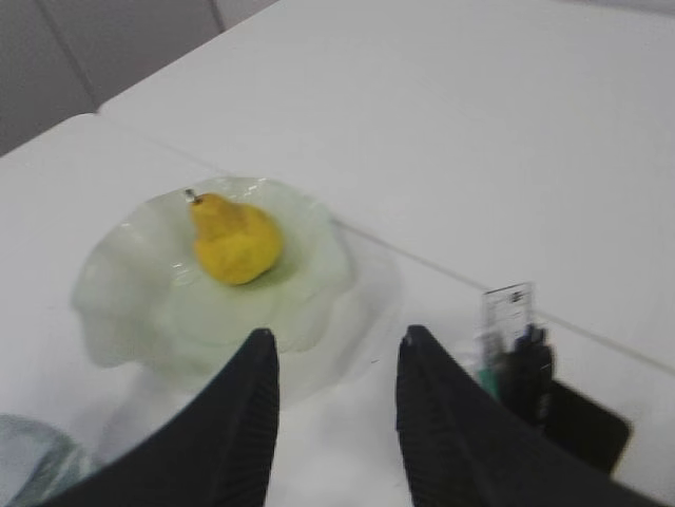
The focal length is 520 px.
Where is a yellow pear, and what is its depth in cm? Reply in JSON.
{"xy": [233, 240], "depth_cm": 42.3}
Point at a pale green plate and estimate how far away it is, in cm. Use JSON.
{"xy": [138, 317], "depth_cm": 43.8}
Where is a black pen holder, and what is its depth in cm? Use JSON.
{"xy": [574, 427], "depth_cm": 23.7}
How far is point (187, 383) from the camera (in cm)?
40.0
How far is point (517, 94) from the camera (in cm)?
61.5
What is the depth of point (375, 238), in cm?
48.1
